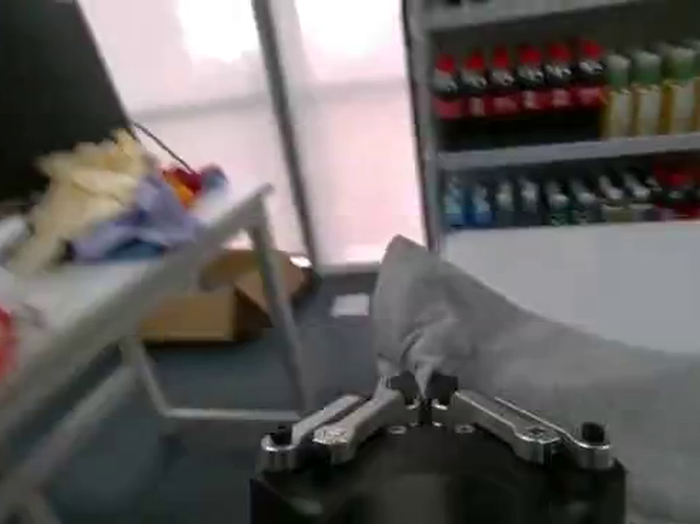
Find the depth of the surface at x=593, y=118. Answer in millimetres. 1182 mm
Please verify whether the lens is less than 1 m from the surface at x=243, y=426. No
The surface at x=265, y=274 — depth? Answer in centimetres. 111.1 cm
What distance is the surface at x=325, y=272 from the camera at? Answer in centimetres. 226.4 cm
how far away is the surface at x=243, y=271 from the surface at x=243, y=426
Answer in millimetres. 846 mm
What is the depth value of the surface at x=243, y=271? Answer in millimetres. 2175 mm
